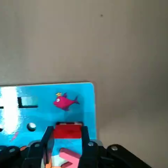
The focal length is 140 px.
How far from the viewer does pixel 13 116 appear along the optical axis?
16.7cm

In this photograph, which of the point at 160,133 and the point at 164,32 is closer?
the point at 164,32

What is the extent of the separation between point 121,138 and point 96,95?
0.064 m

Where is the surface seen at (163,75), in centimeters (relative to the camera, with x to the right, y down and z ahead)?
(8.7, -0.9, 15.3)

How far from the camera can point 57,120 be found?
166 mm

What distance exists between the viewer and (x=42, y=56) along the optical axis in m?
0.153

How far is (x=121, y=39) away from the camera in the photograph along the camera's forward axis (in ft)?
0.481

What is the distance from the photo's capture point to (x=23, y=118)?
167mm

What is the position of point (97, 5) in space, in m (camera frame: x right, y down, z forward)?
(0.014, -0.081, 0.141)

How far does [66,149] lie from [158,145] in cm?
11.3

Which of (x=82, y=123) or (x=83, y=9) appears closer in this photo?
(x=83, y=9)

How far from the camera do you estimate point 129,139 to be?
0.556 feet

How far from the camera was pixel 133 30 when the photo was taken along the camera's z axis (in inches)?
5.69

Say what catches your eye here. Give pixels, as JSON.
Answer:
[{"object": "blue band", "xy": [33, 94]}]

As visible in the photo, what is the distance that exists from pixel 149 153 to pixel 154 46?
129 millimetres

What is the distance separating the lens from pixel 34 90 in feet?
0.523

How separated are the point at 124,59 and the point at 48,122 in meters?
0.116
